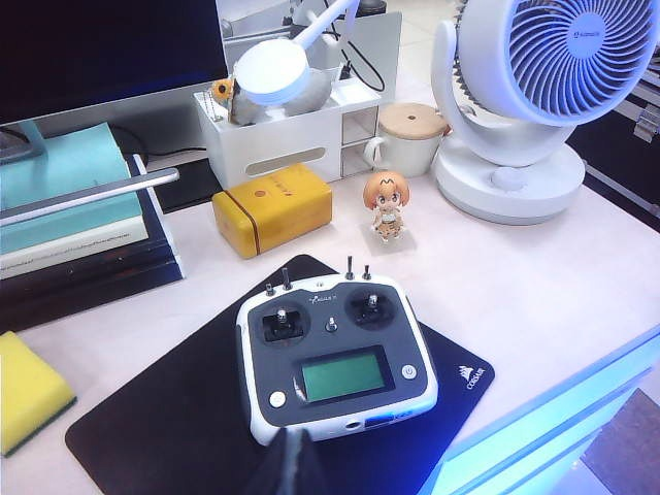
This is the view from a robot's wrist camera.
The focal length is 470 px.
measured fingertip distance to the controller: 33.5 centimetres
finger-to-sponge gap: 42.7 centimetres
